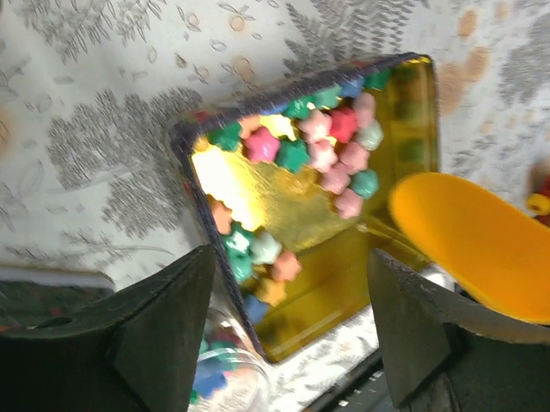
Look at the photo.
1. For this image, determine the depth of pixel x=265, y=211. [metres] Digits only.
0.270
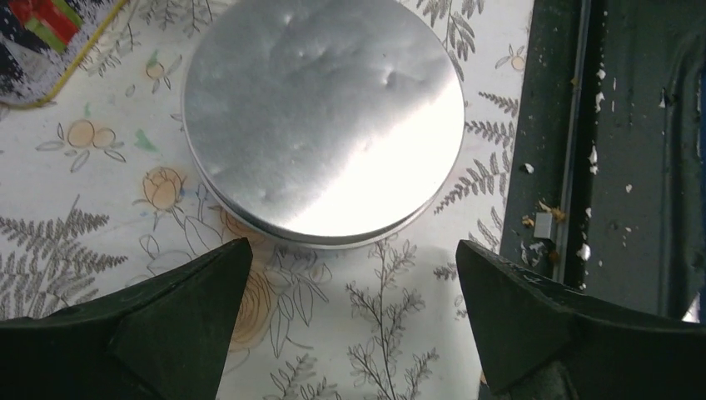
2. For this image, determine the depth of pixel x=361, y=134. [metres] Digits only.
0.103
